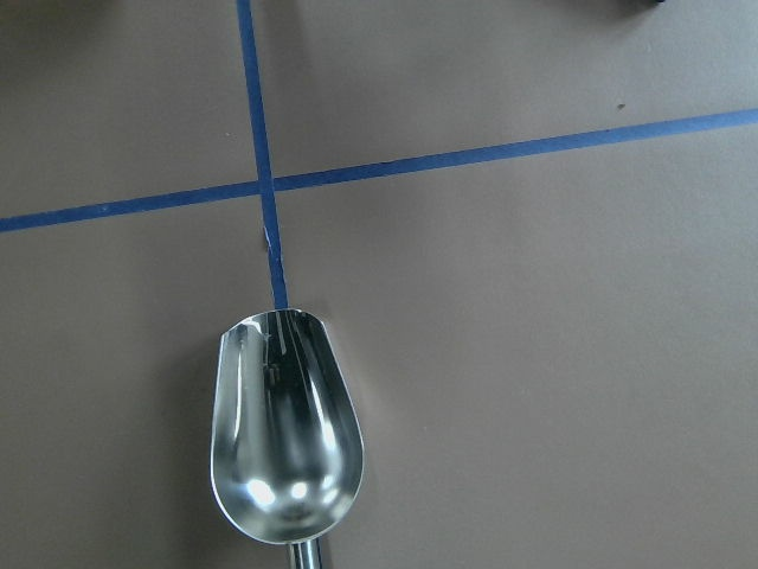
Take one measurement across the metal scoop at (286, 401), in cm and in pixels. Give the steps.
True size ≈ 14.7 cm
Edges: (286, 309), (286, 543)
Apparent size = 543 - 309 = 234 px
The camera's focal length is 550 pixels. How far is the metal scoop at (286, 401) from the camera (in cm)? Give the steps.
Depth = focal length · true size / apparent size = 550 · 14.7 / 234 = 34.6 cm
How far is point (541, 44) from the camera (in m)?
0.39
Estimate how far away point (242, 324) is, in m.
0.37
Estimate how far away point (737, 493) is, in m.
0.37
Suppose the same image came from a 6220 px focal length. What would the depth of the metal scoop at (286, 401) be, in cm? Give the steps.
Depth = focal length · true size / apparent size = 6220 · 14.7 / 234 = 390.7 cm
